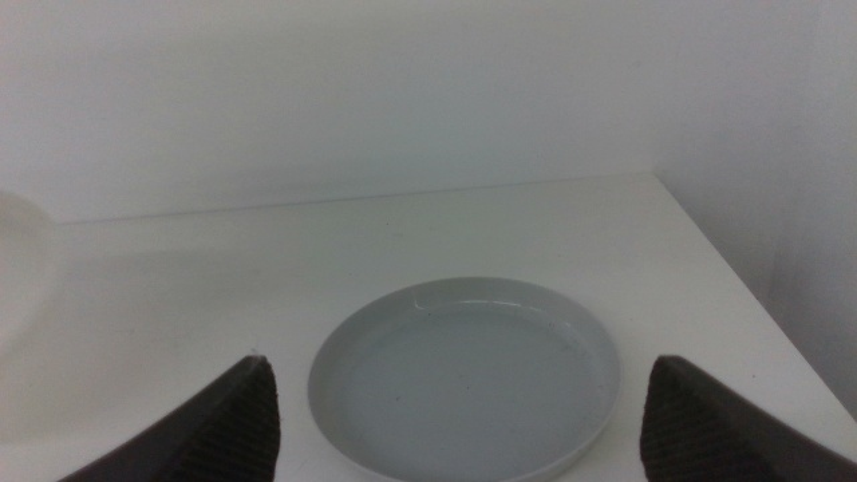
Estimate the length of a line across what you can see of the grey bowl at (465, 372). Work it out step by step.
True size: about 18.2 cm
Edge pixels: (309, 379), (619, 379)
Size in pixels = 619 - 309 = 310 px
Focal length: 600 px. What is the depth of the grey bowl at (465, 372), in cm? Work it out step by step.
Depth = focal length * true size / size in pixels = 600 * 18.2 / 310 = 35.2 cm
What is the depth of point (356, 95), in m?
0.600
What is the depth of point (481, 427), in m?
0.339
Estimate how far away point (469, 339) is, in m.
0.408
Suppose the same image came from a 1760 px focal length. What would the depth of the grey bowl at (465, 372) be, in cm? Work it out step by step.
Depth = focal length * true size / size in pixels = 1760 * 18.2 / 310 = 103.3 cm
